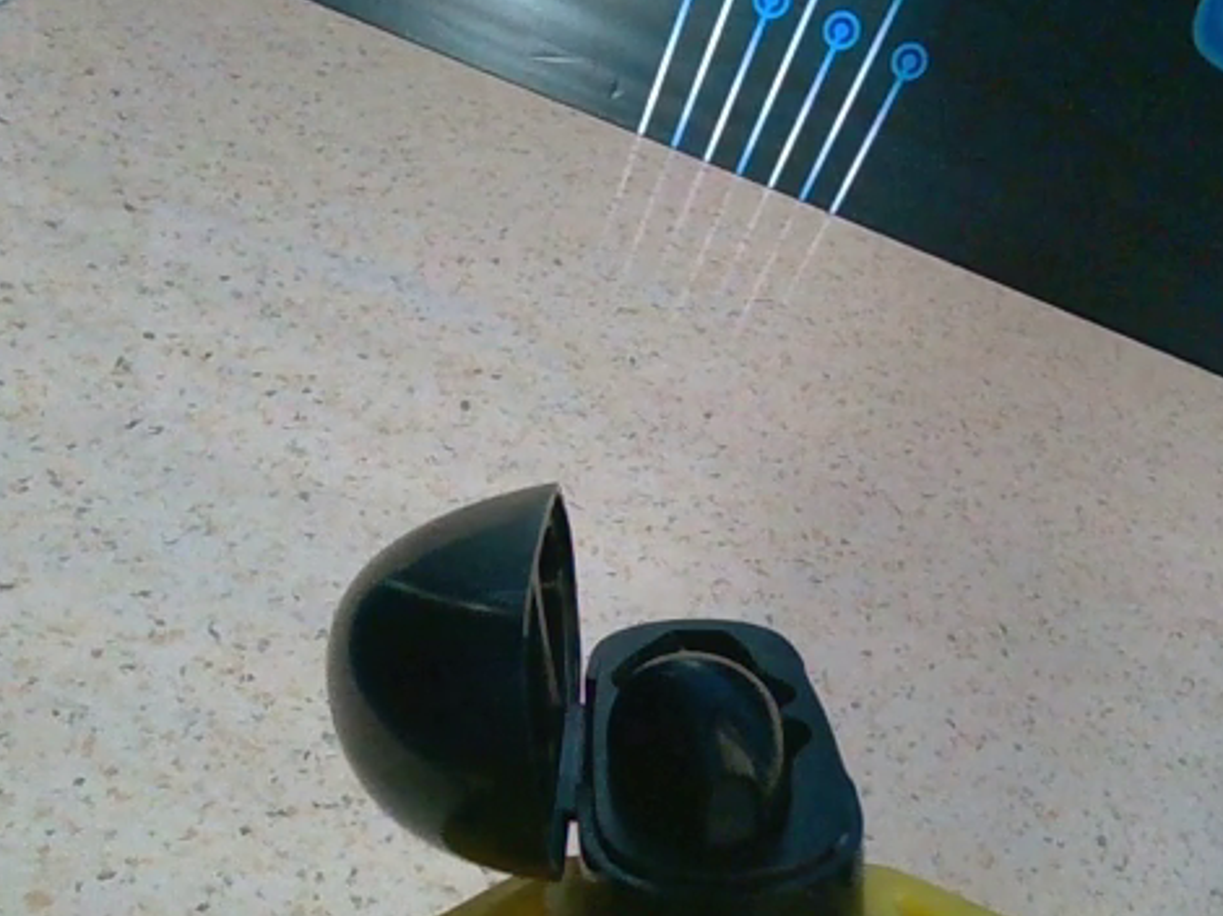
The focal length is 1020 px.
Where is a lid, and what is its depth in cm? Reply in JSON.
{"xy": [454, 641], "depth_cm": 6.7}
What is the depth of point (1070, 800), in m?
0.336
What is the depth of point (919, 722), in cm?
33.3
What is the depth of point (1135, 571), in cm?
43.7
